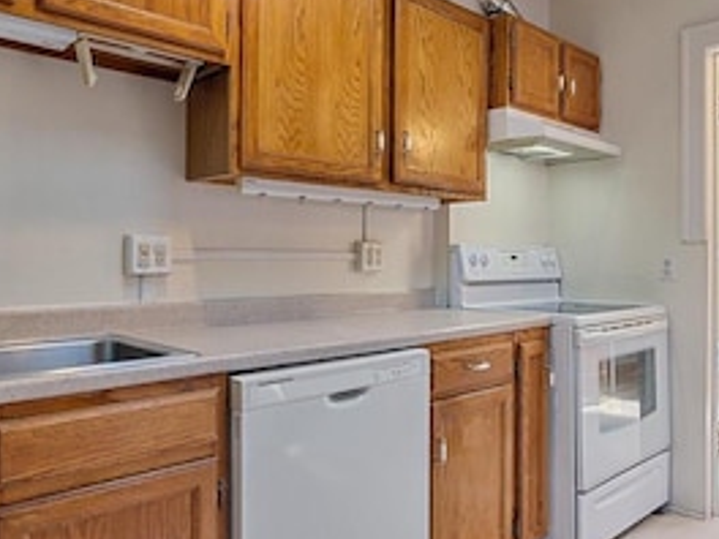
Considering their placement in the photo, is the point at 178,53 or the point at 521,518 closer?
the point at 178,53

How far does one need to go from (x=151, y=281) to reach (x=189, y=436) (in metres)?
0.72

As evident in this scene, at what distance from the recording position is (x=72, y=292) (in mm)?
1855

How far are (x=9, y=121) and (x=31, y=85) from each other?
11 centimetres

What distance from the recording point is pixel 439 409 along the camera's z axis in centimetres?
189

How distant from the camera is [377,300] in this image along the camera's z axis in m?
2.51

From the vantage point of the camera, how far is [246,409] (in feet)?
4.75

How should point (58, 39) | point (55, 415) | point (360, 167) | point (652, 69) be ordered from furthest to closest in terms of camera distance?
point (652, 69) > point (360, 167) > point (58, 39) > point (55, 415)

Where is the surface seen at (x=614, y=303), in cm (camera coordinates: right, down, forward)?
(121, 16, 281)

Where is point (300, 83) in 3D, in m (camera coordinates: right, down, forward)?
(-0.15, -0.56, 1.95)

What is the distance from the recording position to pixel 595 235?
2919 millimetres

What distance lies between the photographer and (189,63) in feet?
6.07

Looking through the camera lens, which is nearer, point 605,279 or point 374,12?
point 374,12

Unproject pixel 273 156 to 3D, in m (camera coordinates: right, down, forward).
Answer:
(-0.23, -0.33, 1.90)

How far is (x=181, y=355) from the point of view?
1.44m

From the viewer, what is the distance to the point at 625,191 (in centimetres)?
280

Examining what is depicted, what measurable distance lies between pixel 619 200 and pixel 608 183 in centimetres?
10

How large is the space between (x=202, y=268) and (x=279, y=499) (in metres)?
0.86

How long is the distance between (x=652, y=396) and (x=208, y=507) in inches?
74.9

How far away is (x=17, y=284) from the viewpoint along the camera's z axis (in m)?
1.77

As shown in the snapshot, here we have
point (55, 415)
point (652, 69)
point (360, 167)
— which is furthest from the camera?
point (652, 69)

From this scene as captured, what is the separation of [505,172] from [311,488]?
1841 millimetres

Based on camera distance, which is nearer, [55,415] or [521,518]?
[55,415]
